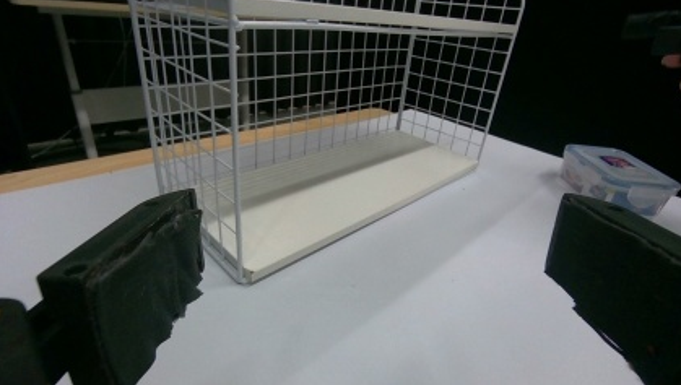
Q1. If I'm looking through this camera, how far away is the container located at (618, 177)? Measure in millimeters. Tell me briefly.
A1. Approximately 430 mm.

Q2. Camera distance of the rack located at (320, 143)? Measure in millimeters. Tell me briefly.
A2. About 542 mm.

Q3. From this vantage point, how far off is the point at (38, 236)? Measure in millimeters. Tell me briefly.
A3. Roughly 307 mm from the viewpoint.

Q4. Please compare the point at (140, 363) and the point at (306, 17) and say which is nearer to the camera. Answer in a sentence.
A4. The point at (140, 363) is closer.

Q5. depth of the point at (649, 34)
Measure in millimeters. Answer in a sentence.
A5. It's 351 mm away.

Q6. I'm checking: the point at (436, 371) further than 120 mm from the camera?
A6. yes

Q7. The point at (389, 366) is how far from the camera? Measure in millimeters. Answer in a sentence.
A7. It's 229 mm away.

